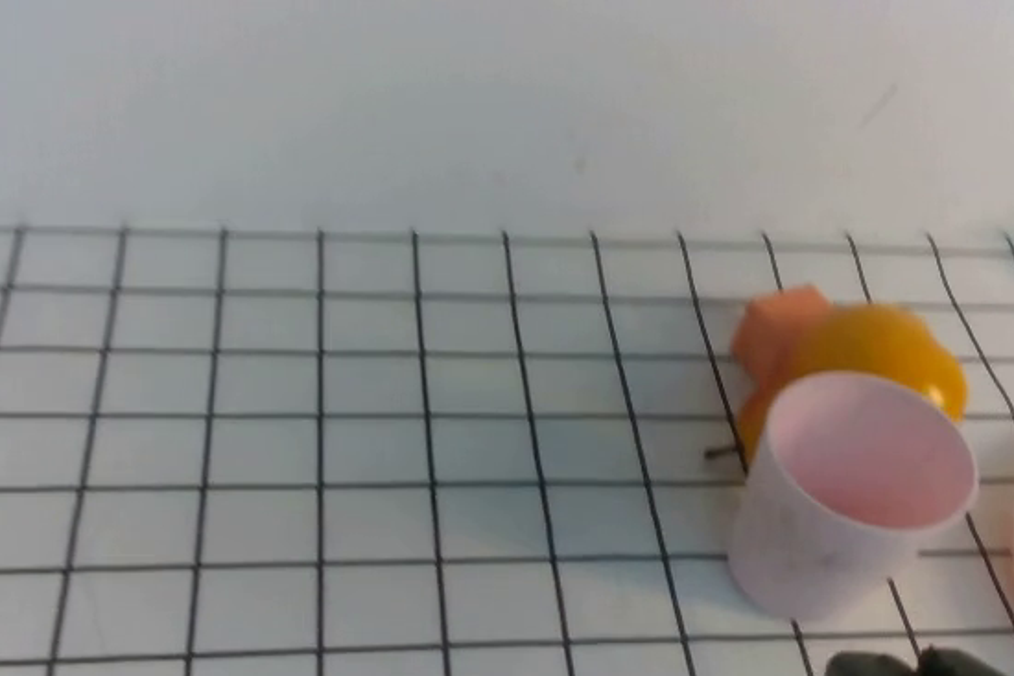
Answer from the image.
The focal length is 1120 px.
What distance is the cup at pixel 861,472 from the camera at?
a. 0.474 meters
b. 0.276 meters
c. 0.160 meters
a.

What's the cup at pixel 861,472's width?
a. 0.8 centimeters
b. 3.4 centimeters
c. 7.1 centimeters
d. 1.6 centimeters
c.

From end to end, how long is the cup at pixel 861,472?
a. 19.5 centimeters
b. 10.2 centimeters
b.

